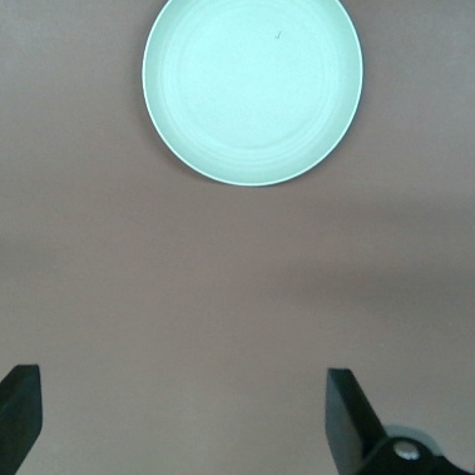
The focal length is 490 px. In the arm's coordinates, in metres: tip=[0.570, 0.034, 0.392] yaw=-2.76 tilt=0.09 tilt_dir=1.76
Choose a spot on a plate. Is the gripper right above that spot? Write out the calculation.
Plate: at (251, 69)
Where the gripper would land: (212, 186)
Gap right in the picture ≈ 0.043 m
Gap up in the picture ≈ 0.125 m
Picture right, in the arm's axes = (cos(yaw), sin(yaw)) = (cos(-2.76), sin(-2.76)) = (-0.928, -0.372)
Picture up, in the arm's axes = (-sin(yaw), cos(yaw)) = (0.372, -0.928)
Move = gap right · picture right + gap up · picture up = 0.043 · (-0.928, -0.372) + 0.125 · (0.372, -0.928) = (0.007, -0.132) m
New position = tip + move = (0.570, 0.034) + (0.007, -0.132) = (0.577, -0.098) m
Length of the move = √(0.007² + (-0.132)²) = 0.132 m
Lined up (within 0.02 m)? 0.132 ≥ 0.02, so no
